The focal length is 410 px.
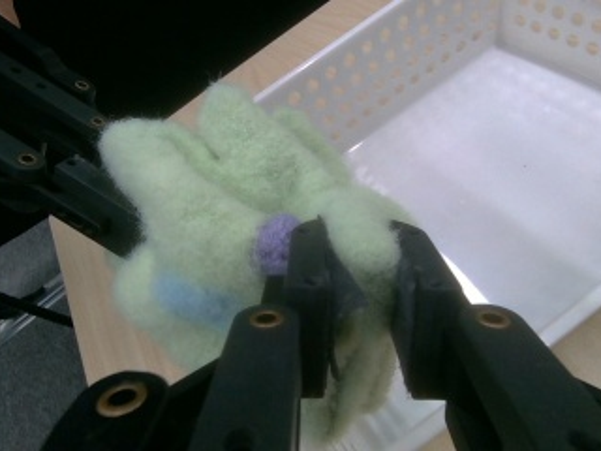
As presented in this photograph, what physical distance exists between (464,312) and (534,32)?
1.005 ft

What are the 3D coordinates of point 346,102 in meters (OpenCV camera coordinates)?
(0.033, -0.089, 0.293)

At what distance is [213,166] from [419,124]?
0.793 ft

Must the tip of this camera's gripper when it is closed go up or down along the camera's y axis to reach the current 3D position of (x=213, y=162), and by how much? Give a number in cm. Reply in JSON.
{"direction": "up", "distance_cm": 2.2}

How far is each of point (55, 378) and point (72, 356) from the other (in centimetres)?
6.9

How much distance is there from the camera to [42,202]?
0.137 meters

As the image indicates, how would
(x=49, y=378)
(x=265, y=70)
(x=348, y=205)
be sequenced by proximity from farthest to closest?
(x=49, y=378) → (x=265, y=70) → (x=348, y=205)

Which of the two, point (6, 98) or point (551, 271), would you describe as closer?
point (6, 98)

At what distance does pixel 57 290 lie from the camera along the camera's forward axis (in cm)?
134.4

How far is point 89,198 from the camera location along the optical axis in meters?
0.139

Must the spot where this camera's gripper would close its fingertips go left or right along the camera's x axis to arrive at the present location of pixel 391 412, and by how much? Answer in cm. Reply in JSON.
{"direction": "right", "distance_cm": 3.4}

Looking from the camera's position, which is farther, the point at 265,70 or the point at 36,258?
the point at 36,258

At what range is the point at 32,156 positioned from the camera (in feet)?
0.440

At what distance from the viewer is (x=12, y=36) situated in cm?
16.3

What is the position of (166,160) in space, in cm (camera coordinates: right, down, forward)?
(-3.2, -1.6, 10.0)

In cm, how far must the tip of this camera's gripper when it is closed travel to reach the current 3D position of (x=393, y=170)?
19.6

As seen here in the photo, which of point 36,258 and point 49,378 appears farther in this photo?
point 36,258

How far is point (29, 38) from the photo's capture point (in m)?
0.168

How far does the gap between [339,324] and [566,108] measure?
0.886ft

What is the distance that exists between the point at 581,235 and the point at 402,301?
201 mm

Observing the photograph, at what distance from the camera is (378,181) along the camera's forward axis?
294mm

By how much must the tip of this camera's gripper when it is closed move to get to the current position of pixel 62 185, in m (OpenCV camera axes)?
(-0.092, -0.020, 0.027)

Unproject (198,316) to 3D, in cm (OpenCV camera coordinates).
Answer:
(-2.4, 2.1, 9.6)

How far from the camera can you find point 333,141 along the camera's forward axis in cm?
30.9

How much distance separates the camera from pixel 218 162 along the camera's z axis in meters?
0.102

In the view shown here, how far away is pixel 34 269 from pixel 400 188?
60.24 inches

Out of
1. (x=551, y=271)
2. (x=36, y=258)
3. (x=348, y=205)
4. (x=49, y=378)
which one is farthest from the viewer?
(x=36, y=258)
